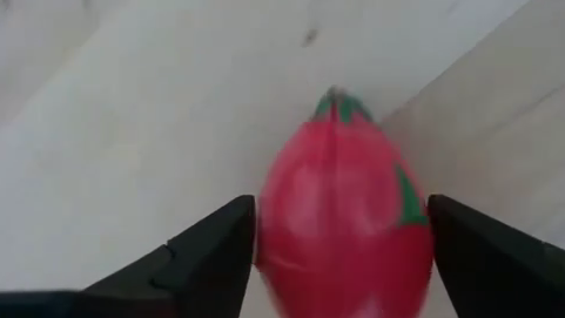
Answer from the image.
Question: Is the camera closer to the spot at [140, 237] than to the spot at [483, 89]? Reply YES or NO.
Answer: NO

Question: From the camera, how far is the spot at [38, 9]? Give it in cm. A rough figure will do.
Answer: 15 cm

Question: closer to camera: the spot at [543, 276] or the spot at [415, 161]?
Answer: the spot at [543, 276]

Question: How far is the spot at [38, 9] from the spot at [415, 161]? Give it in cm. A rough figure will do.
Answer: 15 cm

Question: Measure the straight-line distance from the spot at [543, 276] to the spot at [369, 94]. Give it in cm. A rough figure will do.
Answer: 8 cm

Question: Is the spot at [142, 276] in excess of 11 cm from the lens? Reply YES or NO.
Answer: NO

